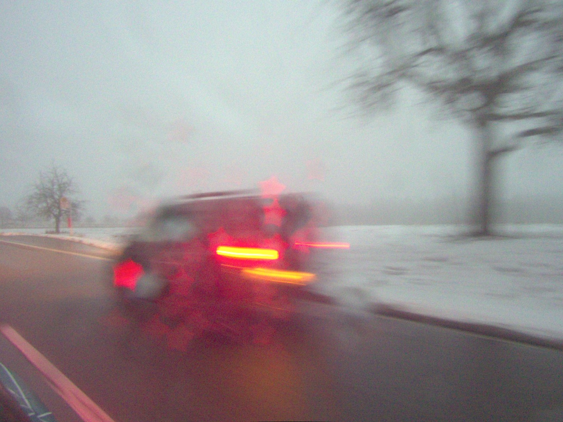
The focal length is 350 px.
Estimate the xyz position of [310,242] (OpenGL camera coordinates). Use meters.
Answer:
(0.30, -0.31, -3.56)

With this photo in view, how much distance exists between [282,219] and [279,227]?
9cm

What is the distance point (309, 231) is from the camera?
3515 millimetres

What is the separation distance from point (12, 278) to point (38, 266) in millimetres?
2891

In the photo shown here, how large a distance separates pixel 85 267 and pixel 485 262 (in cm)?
1169

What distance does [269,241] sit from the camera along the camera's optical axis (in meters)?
3.69

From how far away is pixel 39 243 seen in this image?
2459 centimetres

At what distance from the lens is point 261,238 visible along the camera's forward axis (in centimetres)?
366

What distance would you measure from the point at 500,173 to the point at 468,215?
1298 millimetres

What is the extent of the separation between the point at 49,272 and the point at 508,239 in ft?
41.5

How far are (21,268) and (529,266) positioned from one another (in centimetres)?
1449

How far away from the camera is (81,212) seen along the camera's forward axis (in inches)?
1689

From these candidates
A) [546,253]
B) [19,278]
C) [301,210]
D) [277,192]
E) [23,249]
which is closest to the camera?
[301,210]

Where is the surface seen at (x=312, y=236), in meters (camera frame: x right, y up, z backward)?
(0.33, -0.25, -3.61)

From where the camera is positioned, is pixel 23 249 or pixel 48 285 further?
pixel 23 249

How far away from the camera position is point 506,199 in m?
9.08

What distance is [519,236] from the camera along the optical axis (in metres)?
8.57

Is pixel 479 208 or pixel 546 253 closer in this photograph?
pixel 546 253

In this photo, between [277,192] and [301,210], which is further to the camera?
[277,192]

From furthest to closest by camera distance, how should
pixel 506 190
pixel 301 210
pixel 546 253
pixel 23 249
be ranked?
1. pixel 23 249
2. pixel 506 190
3. pixel 546 253
4. pixel 301 210

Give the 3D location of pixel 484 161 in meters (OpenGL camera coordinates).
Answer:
(5.30, 1.24, -8.94)

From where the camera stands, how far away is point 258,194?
4153 millimetres

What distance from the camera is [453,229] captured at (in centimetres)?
903
